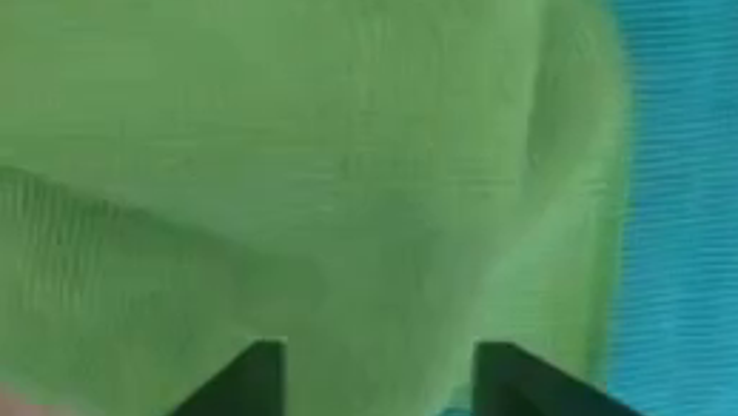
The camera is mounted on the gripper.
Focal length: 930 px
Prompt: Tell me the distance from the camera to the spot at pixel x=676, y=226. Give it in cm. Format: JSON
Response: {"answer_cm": 21.6}

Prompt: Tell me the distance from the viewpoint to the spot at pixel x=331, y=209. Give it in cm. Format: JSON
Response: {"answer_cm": 17.1}

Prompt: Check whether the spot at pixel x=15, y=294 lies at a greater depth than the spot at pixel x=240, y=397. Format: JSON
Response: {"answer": true}

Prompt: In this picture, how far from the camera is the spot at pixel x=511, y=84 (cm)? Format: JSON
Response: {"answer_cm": 17.6}

